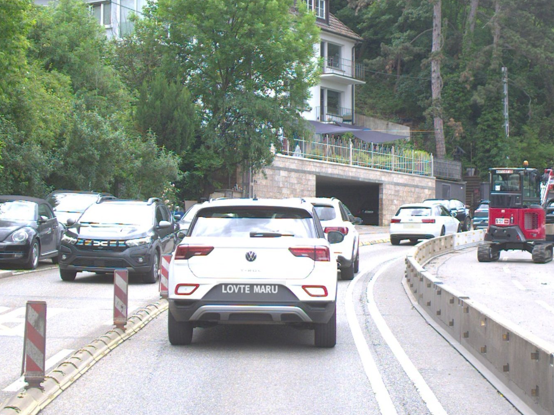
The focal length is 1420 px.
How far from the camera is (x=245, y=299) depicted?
45.1 ft

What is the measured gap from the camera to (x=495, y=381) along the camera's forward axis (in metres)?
12.3

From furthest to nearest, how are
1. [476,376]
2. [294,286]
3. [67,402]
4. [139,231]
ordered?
[139,231] > [294,286] > [476,376] > [67,402]

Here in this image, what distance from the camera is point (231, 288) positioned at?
13.8 m

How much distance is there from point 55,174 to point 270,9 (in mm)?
20168

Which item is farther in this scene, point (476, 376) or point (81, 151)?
point (81, 151)

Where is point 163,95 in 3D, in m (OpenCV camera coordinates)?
(-4.10, -4.04, 51.16)

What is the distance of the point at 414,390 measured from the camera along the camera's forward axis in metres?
11.7

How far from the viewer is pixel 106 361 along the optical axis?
13099mm

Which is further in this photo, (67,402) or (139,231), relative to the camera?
(139,231)

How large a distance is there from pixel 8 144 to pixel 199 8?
27.7 meters

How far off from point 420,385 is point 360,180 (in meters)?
59.6

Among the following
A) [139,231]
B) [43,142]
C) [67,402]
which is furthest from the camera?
[43,142]

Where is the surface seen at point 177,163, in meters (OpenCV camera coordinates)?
(-3.37, -1.47, 47.70)

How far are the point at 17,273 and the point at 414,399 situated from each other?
1604 cm

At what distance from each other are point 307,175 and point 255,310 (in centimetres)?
5071

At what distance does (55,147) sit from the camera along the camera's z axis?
4045 centimetres

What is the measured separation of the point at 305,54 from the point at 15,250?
100ft

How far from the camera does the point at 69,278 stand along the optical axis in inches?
1038

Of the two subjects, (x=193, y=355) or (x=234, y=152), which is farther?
(x=234, y=152)

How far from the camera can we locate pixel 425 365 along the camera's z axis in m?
13.6

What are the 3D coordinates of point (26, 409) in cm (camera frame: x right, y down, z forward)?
(-172, 138, 971)

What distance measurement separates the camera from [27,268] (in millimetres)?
27926
